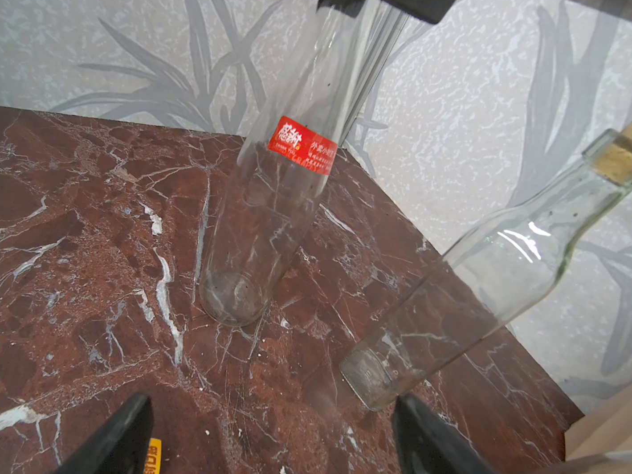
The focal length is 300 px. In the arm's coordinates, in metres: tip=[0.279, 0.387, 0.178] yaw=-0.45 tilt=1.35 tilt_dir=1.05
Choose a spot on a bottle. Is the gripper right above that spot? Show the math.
Bottle: at (508, 259)
Spot straight below the gripper: below the image
Error right in the image ≈ 0.146 m
Error up in the image ≈ 0.094 m
Image right, in the arm's axes = (cos(yaw), sin(yaw)) = (cos(-0.45), sin(-0.45)) = (0.900, -0.435)
Image up, in the arm's axes = (-sin(yaw), cos(yaw)) = (0.435, 0.900)
Move = error right * image right + error up * image up = 0.146 * (0.900, -0.435) + 0.094 * (0.435, 0.900) = (0.172, 0.021) m
Goal = tip + move = (0.279, 0.387) + (0.172, 0.021) = (0.451, 0.408) m
Length of the move = sqrt(0.172^2 + 0.021^2) = 0.173 m
Lined up (within 0.02 m)? 0.173 >= 0.02, so no
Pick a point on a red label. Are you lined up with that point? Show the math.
Red label: at (295, 142)
Spot straight below the gripper: below the image
Error right in the image ≈ 0.004 m
Error up in the image ≈ 0.126 m
Image right, in the arm's axes = (cos(yaw), sin(yaw)) = (cos(-0.45), sin(-0.45)) = (0.900, -0.435)
Image up, in the arm's axes = (-sin(yaw), cos(yaw)) = (0.435, 0.900)
Move = error right * image right + error up * image up = 0.004 * (0.900, -0.435) + 0.126 * (0.435, 0.900) = (0.058, 0.112) m
Goal = tip + move = (0.279, 0.387) + (0.058, 0.112) = (0.337, 0.499) m
Length of the move = sqrt(0.058^2 + 0.112^2) = 0.126 m
Lined up (within 0.02 m)? 0.126 >= 0.02, so no
